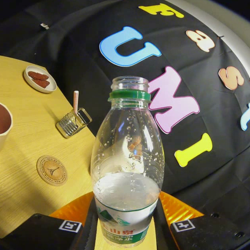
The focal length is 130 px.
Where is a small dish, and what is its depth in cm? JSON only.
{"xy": [39, 79], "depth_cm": 47.2}
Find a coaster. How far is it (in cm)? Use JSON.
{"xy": [52, 170], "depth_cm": 27.6}
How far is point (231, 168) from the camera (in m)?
0.733
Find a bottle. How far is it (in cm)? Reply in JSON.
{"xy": [127, 160], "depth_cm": 8.7}
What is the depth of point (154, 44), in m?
0.555
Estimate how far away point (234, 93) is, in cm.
62.7
